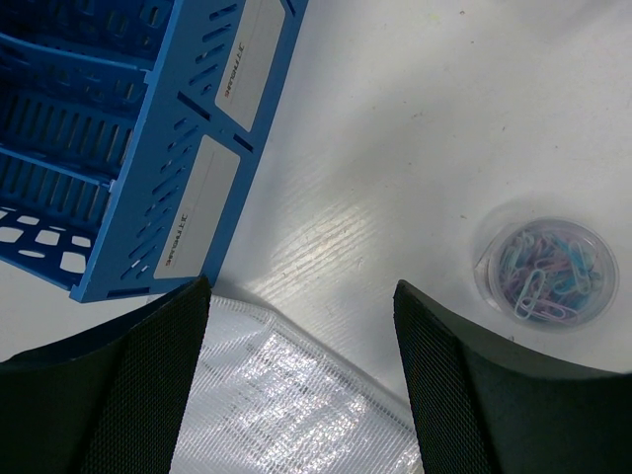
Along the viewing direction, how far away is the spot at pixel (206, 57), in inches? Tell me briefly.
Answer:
The camera is 8 inches from the spot at pixel (206, 57).
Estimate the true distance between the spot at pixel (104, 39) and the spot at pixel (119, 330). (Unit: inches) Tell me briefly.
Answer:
Estimated: 12 inches.
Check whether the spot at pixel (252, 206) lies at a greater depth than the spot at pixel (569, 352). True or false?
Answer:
true
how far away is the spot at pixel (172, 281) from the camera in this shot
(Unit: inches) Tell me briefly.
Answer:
I'd estimate 9 inches.
